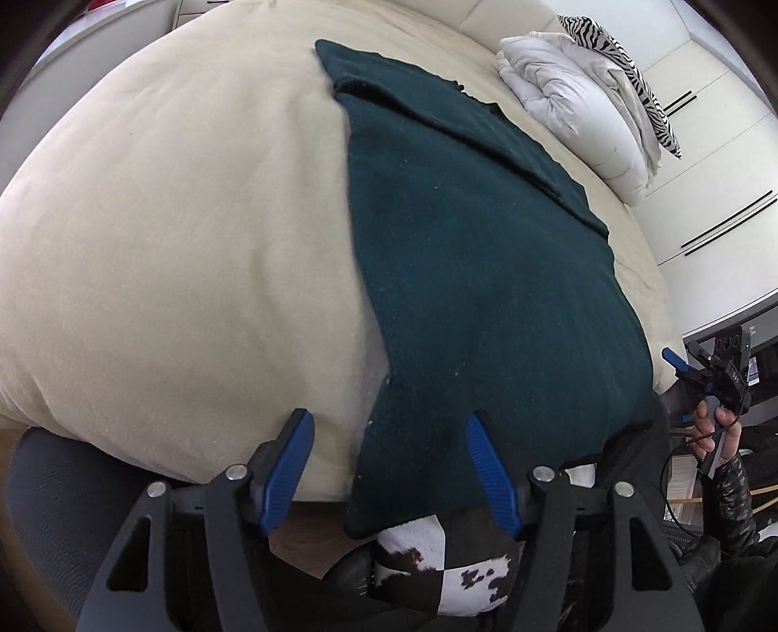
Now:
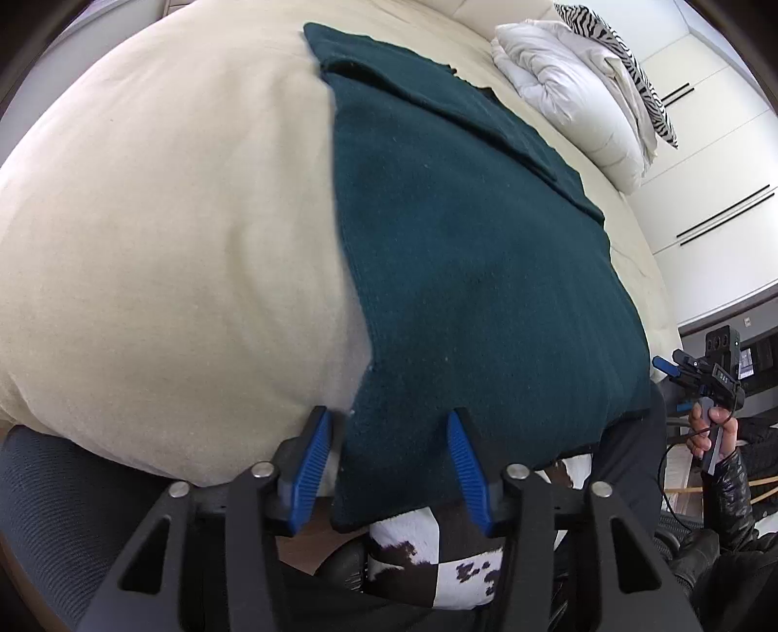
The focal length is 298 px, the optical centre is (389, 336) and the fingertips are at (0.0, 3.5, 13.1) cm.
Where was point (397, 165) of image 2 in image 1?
[409, 187]
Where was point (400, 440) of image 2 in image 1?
[414, 449]
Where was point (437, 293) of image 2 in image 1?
[448, 312]
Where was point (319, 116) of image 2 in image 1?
[333, 138]
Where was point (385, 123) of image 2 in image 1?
[397, 144]
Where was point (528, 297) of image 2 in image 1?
[532, 314]
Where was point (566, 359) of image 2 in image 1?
[569, 373]
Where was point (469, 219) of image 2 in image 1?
[477, 239]
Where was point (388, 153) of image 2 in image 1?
[400, 175]
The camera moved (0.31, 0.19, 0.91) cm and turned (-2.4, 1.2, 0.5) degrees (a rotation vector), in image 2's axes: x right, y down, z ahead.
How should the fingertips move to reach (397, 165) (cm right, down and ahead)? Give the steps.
In image 1: (409, 187)
Lens distortion: too large to triangulate
Estimated depth ≈ 16.1 cm
Right of the camera ≈ 0.5 cm
Down from the camera ≈ -10.5 cm
Offset = (right, down, depth) − fingertips = (0.5, -10.5, 16.1) − (0.0, 3.5, 13.1) = (0.5, -14.0, 3.0) cm
Between the fingers? no
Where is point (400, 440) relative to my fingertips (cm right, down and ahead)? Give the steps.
In image 1: (414, 449)
Lens distortion: small
Corrected for the turn = (414, 449) rotated by (2.4, -1.2, -0.5) degrees = (408, 435)
Disparity in x = 408 − 400 = 8 px, too small to triangulate
Estimated depth ≈ 11.5 cm
Right of the camera ≈ 0.4 cm
Down from the camera ≈ 4.2 cm
Offset = (right, down, depth) − fingertips = (0.4, 4.2, 11.5) − (0.0, 3.5, 13.1) = (0.4, 0.7, -1.6) cm
Between the fingers? yes
